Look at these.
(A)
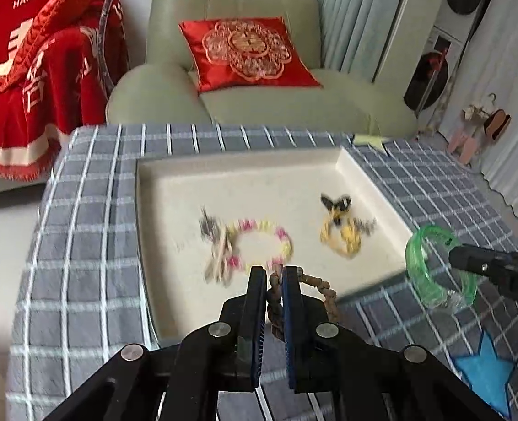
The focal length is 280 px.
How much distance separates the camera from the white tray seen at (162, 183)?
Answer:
32.4 centimeters
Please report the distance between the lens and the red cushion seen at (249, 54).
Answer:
81.3 centimeters
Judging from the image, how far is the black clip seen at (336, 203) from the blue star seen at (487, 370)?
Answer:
28.5 centimeters
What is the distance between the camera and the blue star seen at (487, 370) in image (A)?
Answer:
20.5 centimeters
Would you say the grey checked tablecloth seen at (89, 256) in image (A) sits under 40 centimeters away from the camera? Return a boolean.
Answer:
true
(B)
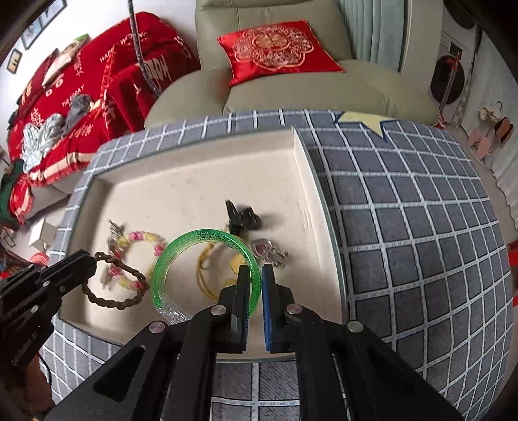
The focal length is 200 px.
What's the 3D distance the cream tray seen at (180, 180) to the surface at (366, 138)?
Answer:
24.9 centimeters
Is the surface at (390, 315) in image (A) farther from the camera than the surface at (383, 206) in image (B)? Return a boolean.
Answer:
true
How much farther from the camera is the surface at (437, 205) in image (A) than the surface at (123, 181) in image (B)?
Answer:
16.6 centimeters
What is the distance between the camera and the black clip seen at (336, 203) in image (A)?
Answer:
32.3 centimeters
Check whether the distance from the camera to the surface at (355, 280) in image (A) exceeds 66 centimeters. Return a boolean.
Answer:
false
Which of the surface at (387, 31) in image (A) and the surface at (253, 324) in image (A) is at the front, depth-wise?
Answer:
the surface at (253, 324) in image (A)
